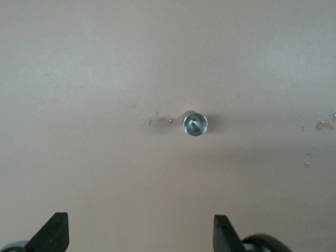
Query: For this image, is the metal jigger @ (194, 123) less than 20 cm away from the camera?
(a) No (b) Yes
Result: (a) No
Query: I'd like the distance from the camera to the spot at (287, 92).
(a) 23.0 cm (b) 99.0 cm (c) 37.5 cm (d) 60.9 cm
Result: (d) 60.9 cm
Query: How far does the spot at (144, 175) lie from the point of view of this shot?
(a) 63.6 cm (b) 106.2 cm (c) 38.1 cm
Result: (a) 63.6 cm
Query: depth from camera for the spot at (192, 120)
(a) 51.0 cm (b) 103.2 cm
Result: (a) 51.0 cm
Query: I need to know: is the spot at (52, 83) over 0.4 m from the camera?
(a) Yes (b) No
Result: (a) Yes
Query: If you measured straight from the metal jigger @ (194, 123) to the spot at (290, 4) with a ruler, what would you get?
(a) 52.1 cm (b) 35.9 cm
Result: (b) 35.9 cm
